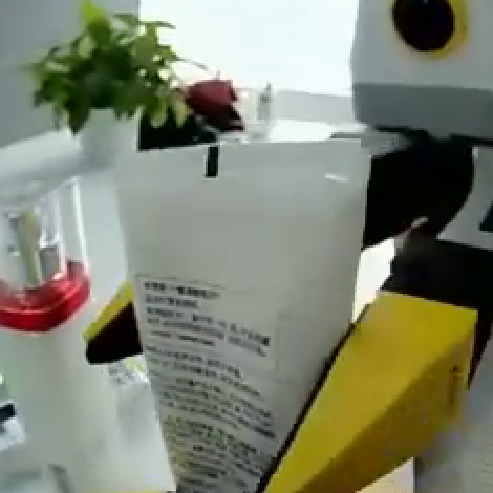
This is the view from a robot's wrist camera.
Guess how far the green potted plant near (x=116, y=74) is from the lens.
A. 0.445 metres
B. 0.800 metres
B
